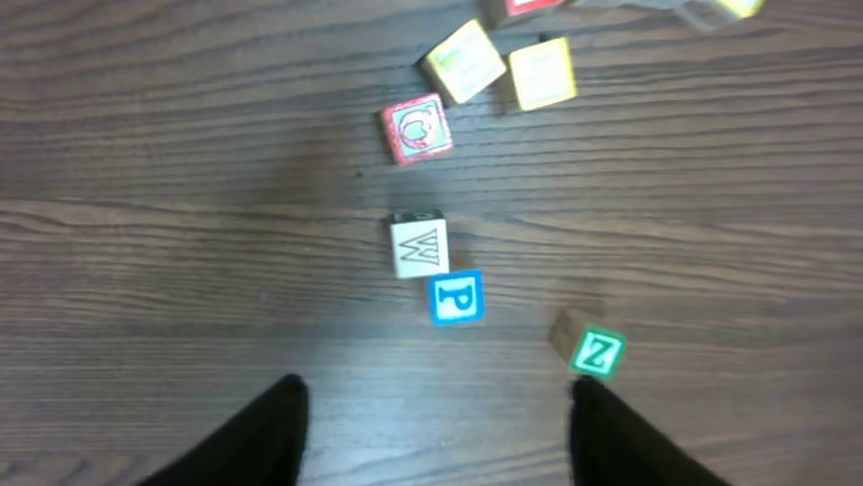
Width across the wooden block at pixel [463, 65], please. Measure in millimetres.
34mm
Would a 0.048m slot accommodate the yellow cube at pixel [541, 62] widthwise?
Yes
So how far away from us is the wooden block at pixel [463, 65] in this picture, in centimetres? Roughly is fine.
21cm
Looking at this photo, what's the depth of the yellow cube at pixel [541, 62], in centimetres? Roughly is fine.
22cm
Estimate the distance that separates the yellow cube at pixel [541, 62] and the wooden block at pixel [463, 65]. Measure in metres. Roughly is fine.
0.04m
